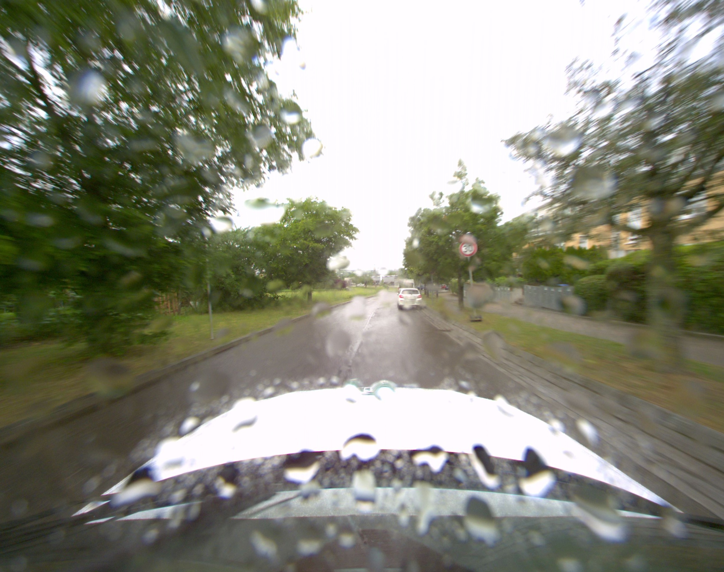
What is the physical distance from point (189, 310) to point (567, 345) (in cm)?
1523

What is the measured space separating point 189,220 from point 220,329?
5184 mm

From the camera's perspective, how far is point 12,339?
7.68 meters

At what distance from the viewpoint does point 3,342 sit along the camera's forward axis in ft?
25.0

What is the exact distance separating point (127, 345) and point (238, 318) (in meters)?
7.27

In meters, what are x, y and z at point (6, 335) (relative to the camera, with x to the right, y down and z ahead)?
(-9.85, 1.39, 7.39)

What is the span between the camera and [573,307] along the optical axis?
1252cm

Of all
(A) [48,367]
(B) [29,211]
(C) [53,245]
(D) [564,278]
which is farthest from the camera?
(D) [564,278]

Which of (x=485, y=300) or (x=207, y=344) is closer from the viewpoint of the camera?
(x=207, y=344)

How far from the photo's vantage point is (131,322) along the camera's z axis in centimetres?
589

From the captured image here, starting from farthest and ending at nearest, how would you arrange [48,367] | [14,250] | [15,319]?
[15,319], [48,367], [14,250]

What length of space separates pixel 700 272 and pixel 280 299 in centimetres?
1944

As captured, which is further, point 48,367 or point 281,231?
point 281,231

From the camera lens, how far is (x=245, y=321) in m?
11.4

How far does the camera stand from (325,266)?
20704mm

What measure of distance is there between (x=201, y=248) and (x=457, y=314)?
32.2ft

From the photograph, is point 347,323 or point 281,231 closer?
point 347,323

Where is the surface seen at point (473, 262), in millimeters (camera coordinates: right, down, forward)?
(4673, -949, 11889)

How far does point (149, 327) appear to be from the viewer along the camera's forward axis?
601 cm

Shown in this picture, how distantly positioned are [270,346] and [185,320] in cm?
717

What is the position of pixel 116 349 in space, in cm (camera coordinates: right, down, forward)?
(-540, 138, 582)

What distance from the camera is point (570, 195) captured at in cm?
494

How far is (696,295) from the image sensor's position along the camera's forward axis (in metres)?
7.09
